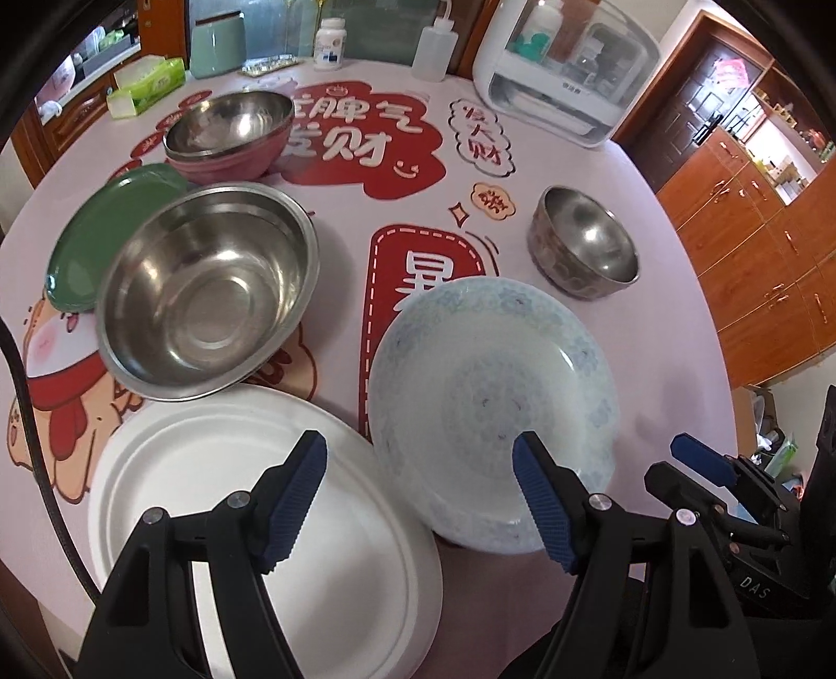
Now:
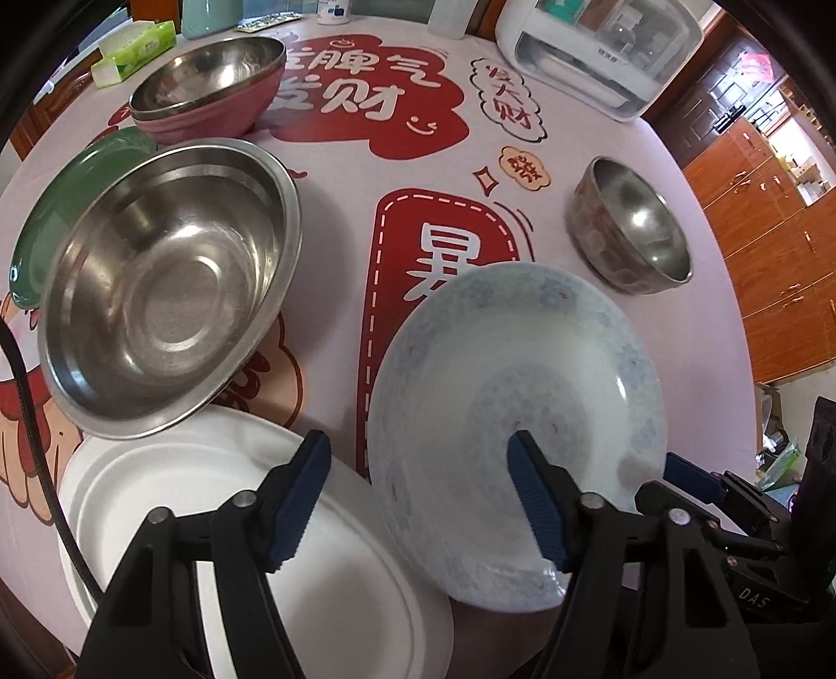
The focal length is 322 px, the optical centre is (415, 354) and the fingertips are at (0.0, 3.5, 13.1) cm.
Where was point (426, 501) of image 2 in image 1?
[413, 458]
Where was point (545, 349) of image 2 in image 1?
[507, 343]
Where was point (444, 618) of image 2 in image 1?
[433, 559]
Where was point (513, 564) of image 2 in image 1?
[490, 517]
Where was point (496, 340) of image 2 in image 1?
[465, 337]
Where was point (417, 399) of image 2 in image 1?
[404, 381]
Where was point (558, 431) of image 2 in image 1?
[522, 408]
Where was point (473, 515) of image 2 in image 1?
[453, 473]
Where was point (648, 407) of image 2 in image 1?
[601, 388]
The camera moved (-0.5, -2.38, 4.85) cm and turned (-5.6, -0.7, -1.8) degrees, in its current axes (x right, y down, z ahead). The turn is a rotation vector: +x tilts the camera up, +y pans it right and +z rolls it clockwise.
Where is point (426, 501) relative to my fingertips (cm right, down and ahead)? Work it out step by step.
In image 1: (413, 458)
Lens distortion: too large to triangulate
Depth ≈ 13.3 cm
Right of the camera ≈ 0.5 cm
Down from the camera ≈ 6.6 cm
From the fingertips = (right, down, depth) - fingertips = (0.5, 6.6, 13.3) - (0.0, 3.5, 13.1) = (0.5, 3.1, 0.2) cm
Between the fingers? no
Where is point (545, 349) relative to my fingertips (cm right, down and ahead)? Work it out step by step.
In image 1: (507, 343)
Lens distortion: small
Without the rotation = (507, 343) rotated by (5.6, 0.7, 1.8) degrees = (513, 314)
Shift in y = 314 - 349 = -35 px
Pixels from centre = 314 - 354 = -40 px
Depth = (focal length × move down - pixels from centre × move ahead) / shift = (322 × (-2.38) - (-40) × 4.85) / (-35) = (-766.36 - (-194)) / (-35) = -572.36 / (-35) = 16.4 cm
Right of the camera ≈ 6.9 cm
Down from the camera ≈ -0.3 cm
From the fingertips = (right, down, depth) - fingertips = (6.9, -0.3, 16.4) - (0.0, 3.5, 13.1) = (6.9, -3.8, 3.3) cm
Between the fingers? no
